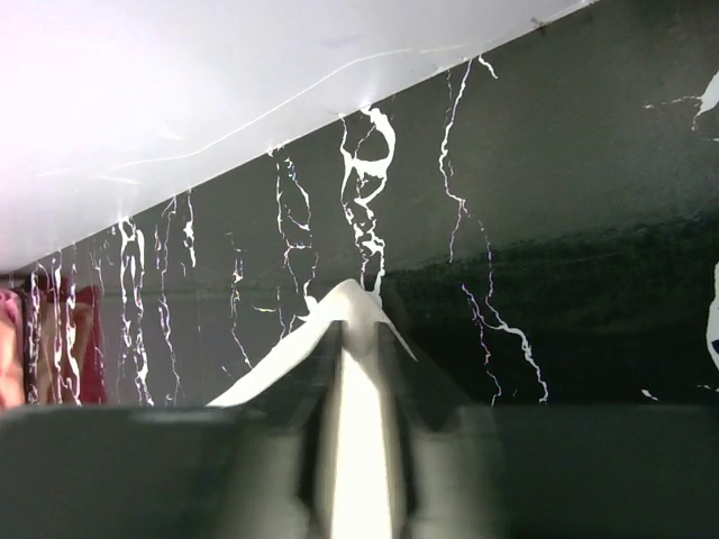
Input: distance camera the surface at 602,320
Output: 115 mm or so.
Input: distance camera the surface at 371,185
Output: 165 mm or so.
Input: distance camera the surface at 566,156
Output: 120 mm or so.
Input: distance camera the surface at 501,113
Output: 132 mm or so.
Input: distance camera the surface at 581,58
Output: 118 mm or so.
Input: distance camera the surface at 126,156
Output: 200 mm or so.
